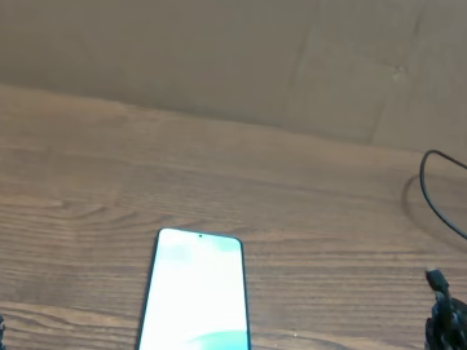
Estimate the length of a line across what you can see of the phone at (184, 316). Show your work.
Real size ≈ 7.5 cm
Endpoints: (142, 316), (247, 316)
Apparent size = 247 − 142 = 105 px
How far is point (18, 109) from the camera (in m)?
0.532
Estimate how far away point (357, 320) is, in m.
0.331
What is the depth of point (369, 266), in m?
0.392
